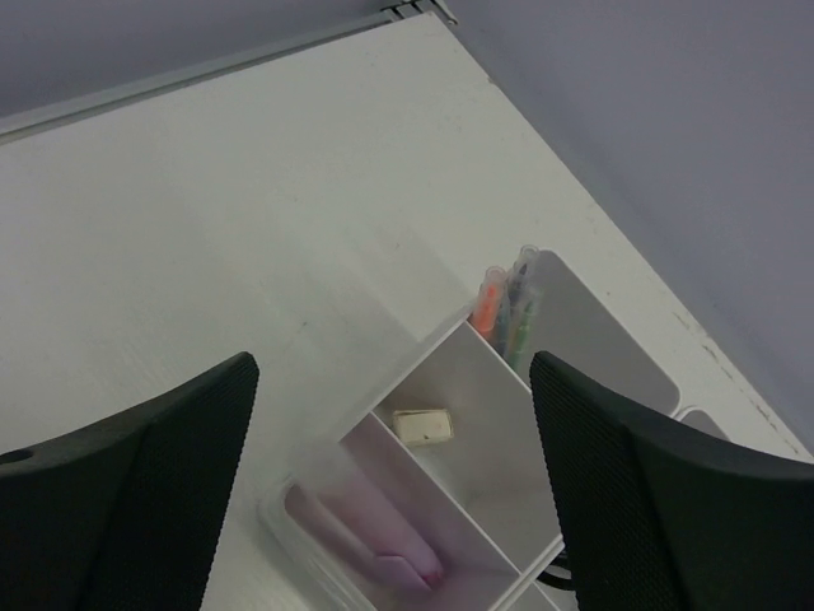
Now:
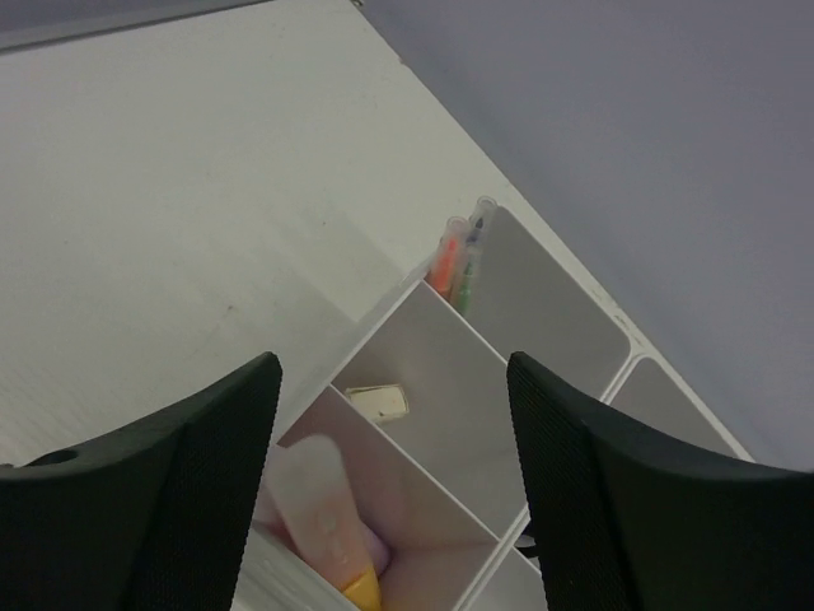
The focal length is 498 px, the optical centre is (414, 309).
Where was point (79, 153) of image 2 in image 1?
[191, 183]
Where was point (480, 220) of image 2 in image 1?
[523, 267]
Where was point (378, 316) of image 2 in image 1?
[423, 350]
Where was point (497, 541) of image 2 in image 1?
[519, 574]
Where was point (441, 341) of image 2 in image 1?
[483, 377]
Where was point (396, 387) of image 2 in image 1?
[443, 412]
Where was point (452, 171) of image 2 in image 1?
[532, 191]
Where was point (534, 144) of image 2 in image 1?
[624, 163]
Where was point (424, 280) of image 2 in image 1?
[466, 321]
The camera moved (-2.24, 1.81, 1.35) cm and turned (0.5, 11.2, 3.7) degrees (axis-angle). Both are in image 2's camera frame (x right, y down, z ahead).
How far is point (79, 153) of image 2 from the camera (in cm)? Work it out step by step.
Match in image 1: (191, 183)
Lens distortion: small
Without the rotation = (191, 183) rotated by (-0.5, -11.2, -3.7) degrees = (53, 193)
Disparity in y = 193 − 153 = 40 px
Pixels from centre = 193 − 309 = -116 px
Depth = (focal length × move down − pixels from centre × move ahead) ÷ disparity = (498 × 1.81 − (-116) × 1.35) ÷ 40 = (901.38 − (-156.6)) ÷ 40 = 1057.98 ÷ 40 = 26.4 cm
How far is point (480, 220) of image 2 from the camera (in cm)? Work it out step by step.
Match in image 1: (523, 267)
Lens distortion: small
Without the rotation = (523, 267) rotated by (-0.5, -11.2, -3.7) degrees = (421, 269)
Disparity in x = 421 − 480 = -59 px
Pixels from centre = 421 − 414 = 7 px
Depth = (focal length × move right − pixels from centre × move ahead) ÷ disparity = (498 × (-2.24) − 7 × 1.35) ÷ (-59) = (-1115.52 − 9.45) ÷ (-59) = -1124.97 ÷ (-59) = 19.1 cm
